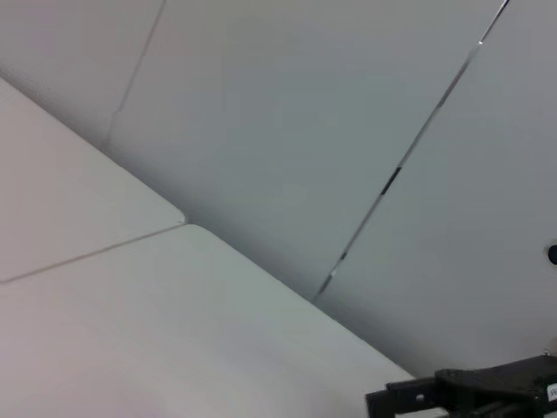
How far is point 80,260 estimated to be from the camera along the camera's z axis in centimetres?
53.2

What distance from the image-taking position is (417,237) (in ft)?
2.204

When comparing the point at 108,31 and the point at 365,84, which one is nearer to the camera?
the point at 365,84

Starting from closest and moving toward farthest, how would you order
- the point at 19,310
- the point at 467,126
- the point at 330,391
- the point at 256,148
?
the point at 19,310 → the point at 330,391 → the point at 467,126 → the point at 256,148

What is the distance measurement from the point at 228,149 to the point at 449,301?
0.356 meters

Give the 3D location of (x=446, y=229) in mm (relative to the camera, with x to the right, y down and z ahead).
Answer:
(215, 20, 657)

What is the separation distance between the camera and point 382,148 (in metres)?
0.665

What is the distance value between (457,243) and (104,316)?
0.422 m

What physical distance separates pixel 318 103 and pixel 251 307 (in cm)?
27.4

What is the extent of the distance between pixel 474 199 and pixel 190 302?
356 mm

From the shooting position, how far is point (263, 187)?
2.406ft

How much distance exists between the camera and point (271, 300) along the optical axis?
646 millimetres

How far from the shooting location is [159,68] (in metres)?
0.756

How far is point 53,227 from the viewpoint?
0.559 metres

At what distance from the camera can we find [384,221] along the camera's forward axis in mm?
683

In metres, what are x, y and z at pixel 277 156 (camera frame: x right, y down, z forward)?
(0.006, -0.077, 0.717)

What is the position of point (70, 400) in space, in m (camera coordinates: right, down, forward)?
(-0.145, 0.134, 0.381)

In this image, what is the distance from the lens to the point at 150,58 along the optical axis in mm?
758

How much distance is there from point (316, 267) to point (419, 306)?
0.143m

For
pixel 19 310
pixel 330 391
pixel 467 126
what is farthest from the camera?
pixel 467 126

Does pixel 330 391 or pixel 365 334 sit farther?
pixel 365 334

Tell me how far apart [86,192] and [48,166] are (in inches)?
2.36

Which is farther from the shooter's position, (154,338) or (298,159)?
(298,159)
